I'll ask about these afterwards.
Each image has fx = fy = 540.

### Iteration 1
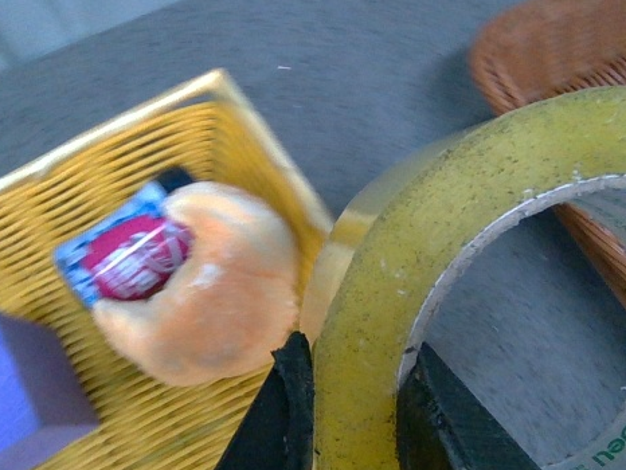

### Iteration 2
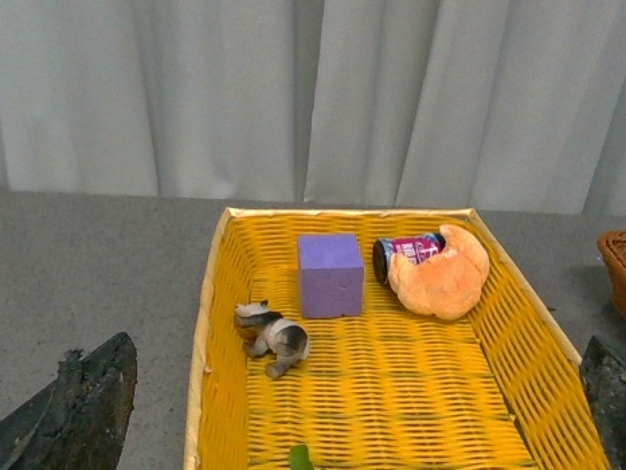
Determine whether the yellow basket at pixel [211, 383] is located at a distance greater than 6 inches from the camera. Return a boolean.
True
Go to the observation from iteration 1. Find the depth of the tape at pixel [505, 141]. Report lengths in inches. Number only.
3.5
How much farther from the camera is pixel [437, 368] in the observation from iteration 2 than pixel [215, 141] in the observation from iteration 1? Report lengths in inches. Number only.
7.1
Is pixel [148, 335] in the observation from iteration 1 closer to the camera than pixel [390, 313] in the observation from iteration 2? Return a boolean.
True
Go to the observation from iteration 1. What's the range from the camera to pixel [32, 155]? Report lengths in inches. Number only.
13.0
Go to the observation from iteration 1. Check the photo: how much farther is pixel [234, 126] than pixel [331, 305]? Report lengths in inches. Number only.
7.3
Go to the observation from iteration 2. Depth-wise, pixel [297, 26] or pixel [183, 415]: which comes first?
pixel [183, 415]
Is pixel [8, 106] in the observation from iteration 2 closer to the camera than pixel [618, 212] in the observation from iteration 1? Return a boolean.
False
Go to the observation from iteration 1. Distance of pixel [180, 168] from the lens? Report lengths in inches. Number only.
10.7
